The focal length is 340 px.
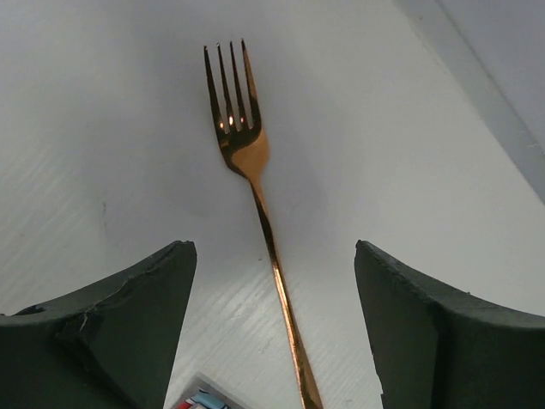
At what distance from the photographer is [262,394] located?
0.190m

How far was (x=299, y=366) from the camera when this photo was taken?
192 millimetres

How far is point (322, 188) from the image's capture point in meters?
0.180

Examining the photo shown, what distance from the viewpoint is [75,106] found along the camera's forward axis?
0.485 ft

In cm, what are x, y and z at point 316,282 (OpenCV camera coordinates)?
(2.4, 4.3, 18.7)

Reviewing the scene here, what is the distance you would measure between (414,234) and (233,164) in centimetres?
11.3

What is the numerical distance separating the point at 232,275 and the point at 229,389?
0.218ft

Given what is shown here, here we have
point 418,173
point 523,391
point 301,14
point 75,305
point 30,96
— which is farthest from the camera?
point 418,173

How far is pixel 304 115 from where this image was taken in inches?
6.79

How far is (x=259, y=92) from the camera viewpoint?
0.166m

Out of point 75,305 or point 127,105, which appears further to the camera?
point 127,105

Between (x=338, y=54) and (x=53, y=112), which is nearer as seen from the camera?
(x=53, y=112)

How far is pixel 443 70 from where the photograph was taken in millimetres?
187

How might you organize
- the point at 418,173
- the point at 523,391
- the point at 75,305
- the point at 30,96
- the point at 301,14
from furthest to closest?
the point at 418,173 > the point at 301,14 > the point at 30,96 > the point at 75,305 > the point at 523,391

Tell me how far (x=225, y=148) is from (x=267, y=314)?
92 mm

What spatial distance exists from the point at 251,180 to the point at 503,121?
15.8cm

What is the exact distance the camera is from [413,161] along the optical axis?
19.1cm

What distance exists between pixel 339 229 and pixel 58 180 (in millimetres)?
140

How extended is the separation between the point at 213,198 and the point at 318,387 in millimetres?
129

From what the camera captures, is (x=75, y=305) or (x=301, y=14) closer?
(x=75, y=305)

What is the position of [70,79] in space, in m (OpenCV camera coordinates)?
(-0.088, -0.055, 0.146)

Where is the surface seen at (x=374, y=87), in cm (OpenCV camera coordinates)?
(5.4, -6.2, 17.9)

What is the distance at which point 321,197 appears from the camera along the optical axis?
0.181 meters
